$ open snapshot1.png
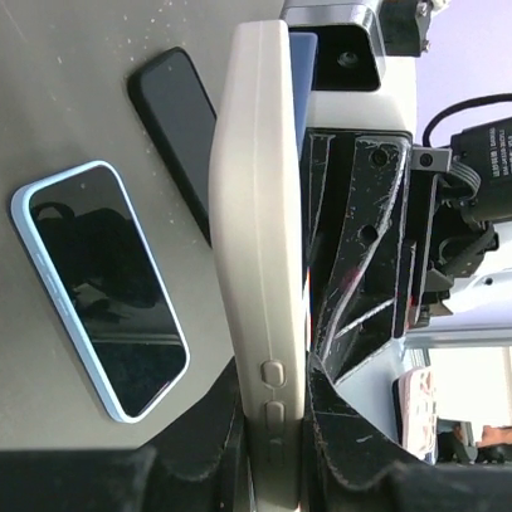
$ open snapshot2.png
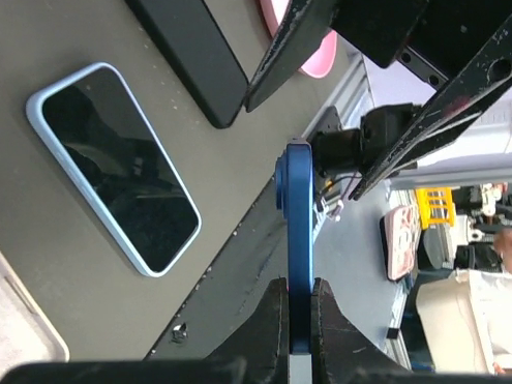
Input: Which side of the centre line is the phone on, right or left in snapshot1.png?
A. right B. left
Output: B
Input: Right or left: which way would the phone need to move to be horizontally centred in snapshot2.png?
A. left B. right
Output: B
